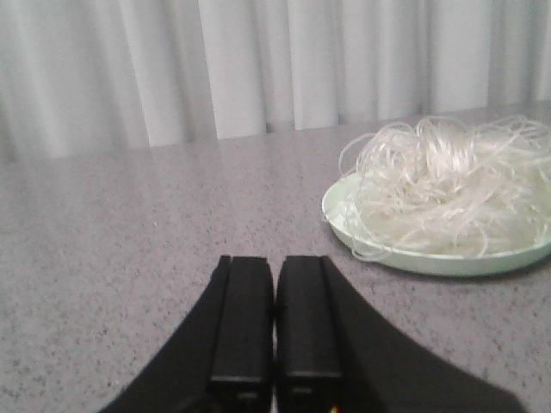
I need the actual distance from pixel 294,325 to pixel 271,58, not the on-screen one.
65.4 centimetres.
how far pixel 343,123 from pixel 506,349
56.2 centimetres.
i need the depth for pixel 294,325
8.7 centimetres.
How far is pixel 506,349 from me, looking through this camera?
21.2 centimetres.
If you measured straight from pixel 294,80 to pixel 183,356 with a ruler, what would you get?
64.0 centimetres.
